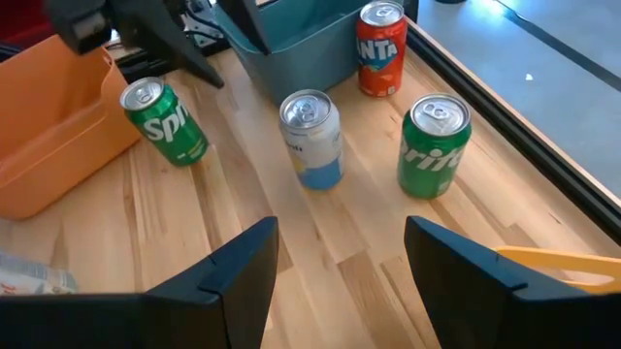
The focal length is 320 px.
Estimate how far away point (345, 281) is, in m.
0.349
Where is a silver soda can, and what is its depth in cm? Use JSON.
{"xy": [309, 112], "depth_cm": 32.3}
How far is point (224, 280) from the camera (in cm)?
6.3
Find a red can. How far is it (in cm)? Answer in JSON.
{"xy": [382, 24], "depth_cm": 38.2}
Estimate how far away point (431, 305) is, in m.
0.088
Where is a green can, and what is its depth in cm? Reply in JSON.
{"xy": [437, 129], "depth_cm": 29.0}
